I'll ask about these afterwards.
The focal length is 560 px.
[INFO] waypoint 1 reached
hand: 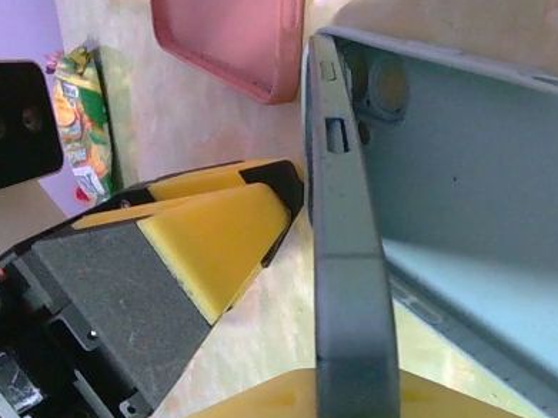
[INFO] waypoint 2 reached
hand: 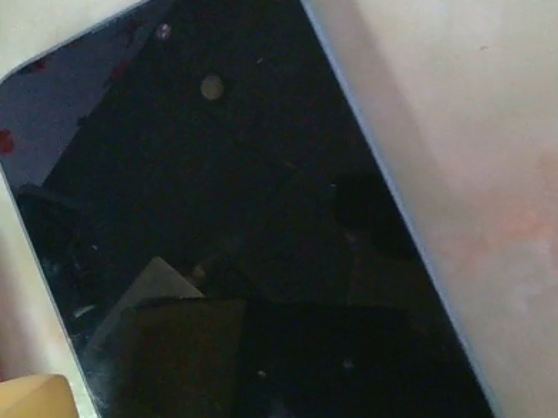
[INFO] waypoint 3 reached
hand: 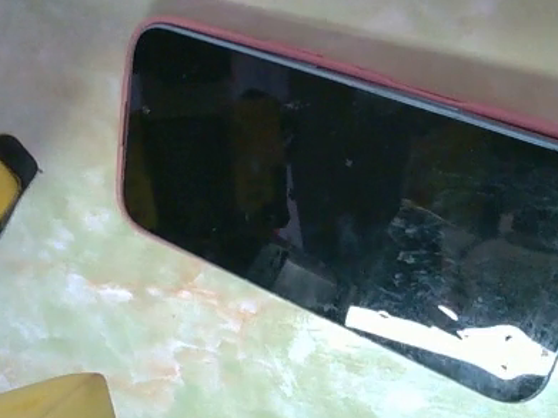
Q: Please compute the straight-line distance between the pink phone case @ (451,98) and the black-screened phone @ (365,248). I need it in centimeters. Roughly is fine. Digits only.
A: 5
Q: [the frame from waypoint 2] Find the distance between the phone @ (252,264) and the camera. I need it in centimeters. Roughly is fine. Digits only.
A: 11
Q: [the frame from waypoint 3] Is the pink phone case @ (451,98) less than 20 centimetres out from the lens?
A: yes
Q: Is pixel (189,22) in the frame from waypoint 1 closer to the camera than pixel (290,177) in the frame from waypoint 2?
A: no
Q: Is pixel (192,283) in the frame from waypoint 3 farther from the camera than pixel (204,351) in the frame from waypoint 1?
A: no
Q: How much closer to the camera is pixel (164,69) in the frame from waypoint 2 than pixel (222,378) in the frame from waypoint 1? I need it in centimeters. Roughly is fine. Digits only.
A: 25
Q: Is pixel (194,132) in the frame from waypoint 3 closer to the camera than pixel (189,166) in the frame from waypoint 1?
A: yes
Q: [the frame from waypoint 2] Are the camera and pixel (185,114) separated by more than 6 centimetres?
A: yes
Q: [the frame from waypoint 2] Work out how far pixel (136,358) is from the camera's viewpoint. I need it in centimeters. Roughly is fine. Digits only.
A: 11
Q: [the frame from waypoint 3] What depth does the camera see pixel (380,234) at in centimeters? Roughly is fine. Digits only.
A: 16
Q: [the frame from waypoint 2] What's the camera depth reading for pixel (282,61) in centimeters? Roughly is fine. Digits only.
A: 11
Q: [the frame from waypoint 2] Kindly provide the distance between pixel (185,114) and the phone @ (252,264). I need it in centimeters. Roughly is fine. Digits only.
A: 3
